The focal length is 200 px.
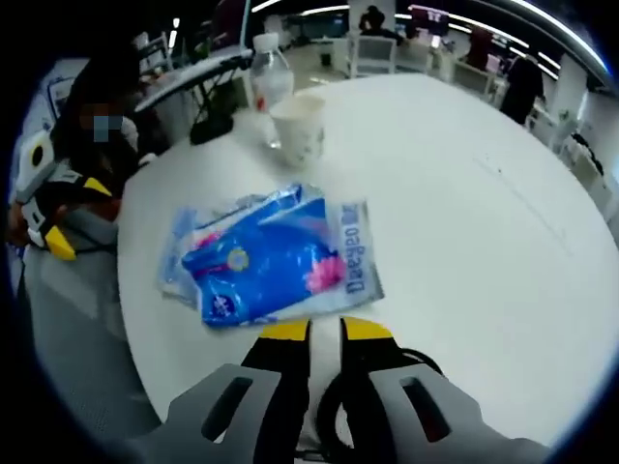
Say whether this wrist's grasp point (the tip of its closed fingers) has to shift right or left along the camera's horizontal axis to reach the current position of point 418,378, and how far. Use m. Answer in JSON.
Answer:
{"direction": "right", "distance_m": 0.023}

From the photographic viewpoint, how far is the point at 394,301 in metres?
0.156

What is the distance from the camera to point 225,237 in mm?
155

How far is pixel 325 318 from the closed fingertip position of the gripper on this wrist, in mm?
31

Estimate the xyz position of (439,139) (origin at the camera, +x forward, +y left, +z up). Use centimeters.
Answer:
(30.3, -21.9, 15.8)

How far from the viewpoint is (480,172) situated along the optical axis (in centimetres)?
25.0

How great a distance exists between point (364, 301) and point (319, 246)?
2.27 inches

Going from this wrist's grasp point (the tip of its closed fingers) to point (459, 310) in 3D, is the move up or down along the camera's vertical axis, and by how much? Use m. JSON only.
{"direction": "down", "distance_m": 0.021}

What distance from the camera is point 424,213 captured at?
0.208 metres

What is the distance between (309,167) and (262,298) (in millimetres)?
175

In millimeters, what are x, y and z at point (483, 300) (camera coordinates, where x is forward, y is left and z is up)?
(143, -160, -72)

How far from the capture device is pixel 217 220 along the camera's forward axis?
195 millimetres

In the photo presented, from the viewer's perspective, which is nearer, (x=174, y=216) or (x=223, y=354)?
(x=223, y=354)

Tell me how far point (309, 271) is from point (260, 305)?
0.049 m

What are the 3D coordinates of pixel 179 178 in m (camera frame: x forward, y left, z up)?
(0.277, 0.231, 0.080)

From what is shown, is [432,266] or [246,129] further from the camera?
[246,129]

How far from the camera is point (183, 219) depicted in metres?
0.191

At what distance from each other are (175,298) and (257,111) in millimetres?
256

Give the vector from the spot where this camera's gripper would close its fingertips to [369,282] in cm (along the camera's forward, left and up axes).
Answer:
(1.7, -2.6, 1.4)

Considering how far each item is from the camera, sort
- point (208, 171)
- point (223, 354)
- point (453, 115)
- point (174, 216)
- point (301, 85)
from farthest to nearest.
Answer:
point (301, 85) > point (453, 115) > point (208, 171) > point (174, 216) > point (223, 354)

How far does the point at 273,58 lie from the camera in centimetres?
18.8

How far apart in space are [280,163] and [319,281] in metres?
0.179

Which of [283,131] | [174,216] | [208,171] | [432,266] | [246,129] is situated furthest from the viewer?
[246,129]

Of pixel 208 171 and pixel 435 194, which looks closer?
pixel 435 194

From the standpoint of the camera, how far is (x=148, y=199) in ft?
0.844

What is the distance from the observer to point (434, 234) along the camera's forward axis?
0.191 meters

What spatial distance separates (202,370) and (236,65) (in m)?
0.481
